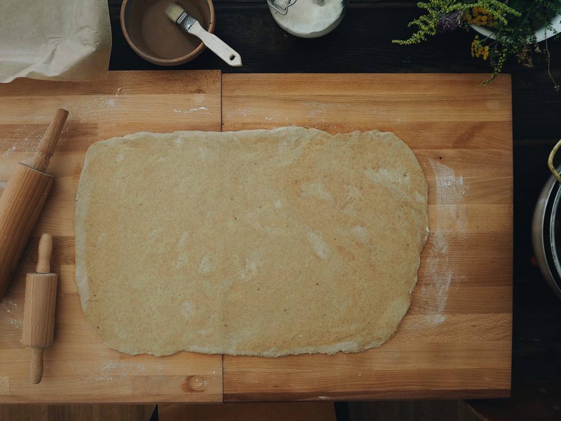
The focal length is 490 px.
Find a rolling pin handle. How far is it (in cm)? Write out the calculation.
Location: (49, 141)
Edge pixels: (36, 169), (63, 110)
Size in the image = sqrt((63 - 36)^2 + (169 - 110)^2) = 65 px
True size ≈ 9.2 cm
Depth = focal length * true size / size in the image = 490 * 9.2 / 65 = 69.4 cm
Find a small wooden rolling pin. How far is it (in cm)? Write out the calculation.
Location: (40, 308)
Edge pixels: (33, 383), (46, 234)
Size in the image = sqrt((46 - 33)^2 + (383 - 234)^2) = 150 px
True size ≈ 20.8 cm
Depth = focal length * true size / size in the image = 490 * 20.8 / 150 = 67.9 cm
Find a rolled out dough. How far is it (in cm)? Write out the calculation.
Location: (249, 241)
Edge pixels: (78, 247), (426, 233)
Size in the image = sqrt((426 - 78)^2 + (247 - 233)^2) = 348 px
True size ≈ 50.2 cm
Depth = focal length * true size / size in the image = 490 * 50.2 / 348 = 70.7 cm
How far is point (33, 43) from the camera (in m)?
0.710
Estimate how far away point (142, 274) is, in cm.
71.1
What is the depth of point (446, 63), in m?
0.749
